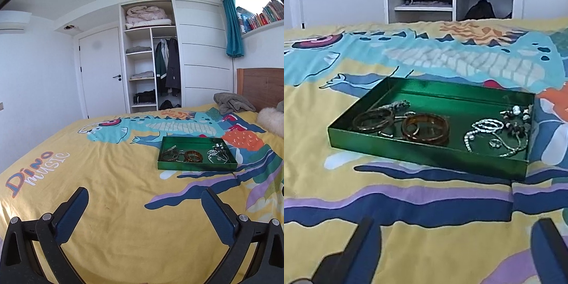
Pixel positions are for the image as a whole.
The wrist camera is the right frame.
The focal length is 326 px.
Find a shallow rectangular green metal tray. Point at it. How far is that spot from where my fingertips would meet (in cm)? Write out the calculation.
Where the fingertips would meet: pixel (459, 227), depth ≈ 12.9 cm
Shallow rectangular green metal tray: pixel (408, 152), depth ≈ 44.6 cm
Ahead = object depth - fingertip depth = 44.6 - 12.9 = 31.7 cm
Right of the fingertips ≈ -6.7 cm
Down from the fingertips ≈ -1.6 cm
Total distance = sqrt(ahead^2 + right^2 + down^2) = sqrt(31.7^2 + (-6.7)^2 + (-1.6)^2) = 32.4 cm
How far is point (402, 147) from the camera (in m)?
0.445
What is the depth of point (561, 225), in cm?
34.3
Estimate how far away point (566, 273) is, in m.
0.081
